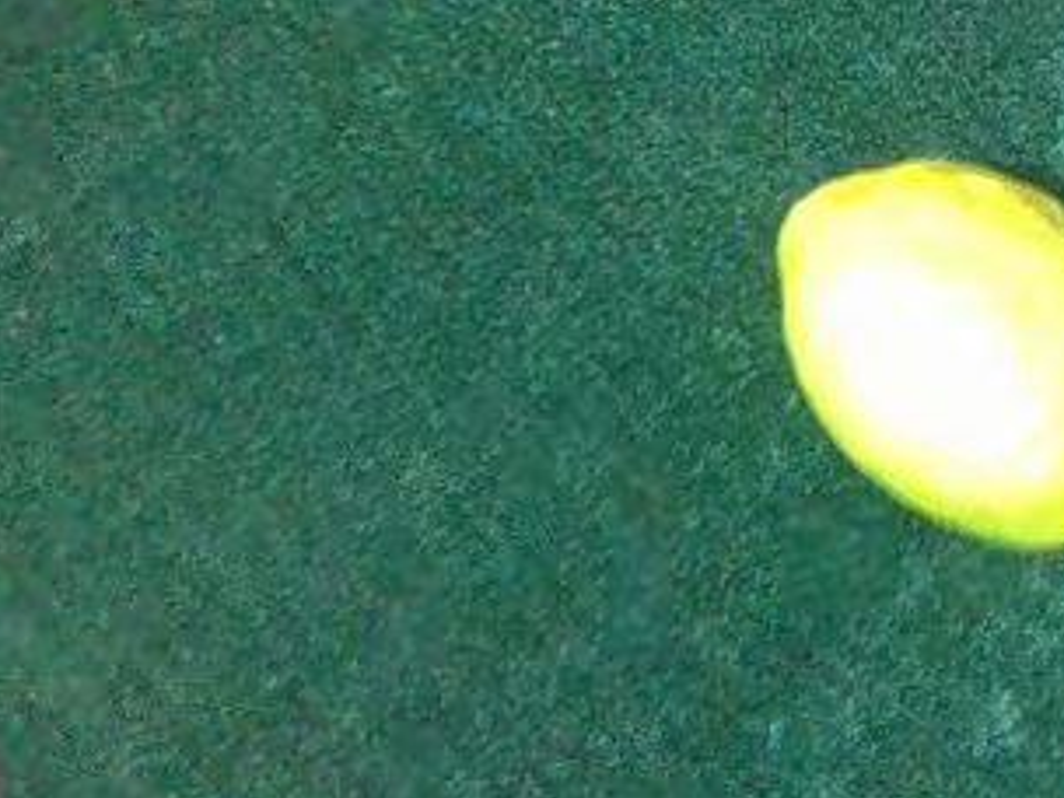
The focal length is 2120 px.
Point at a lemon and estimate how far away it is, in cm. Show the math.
Location: (985, 355)
Edges: (981, 169), (981, 537)
Apparent size = 537 - 169 = 368 px
Physical size ≈ 6.8 cm
Depth = focal length × physical size / apparent size = 2120 × 6.8 / 368 = 39.2 cm
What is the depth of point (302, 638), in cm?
43.9
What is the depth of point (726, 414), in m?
0.44
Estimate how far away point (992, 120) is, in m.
0.44
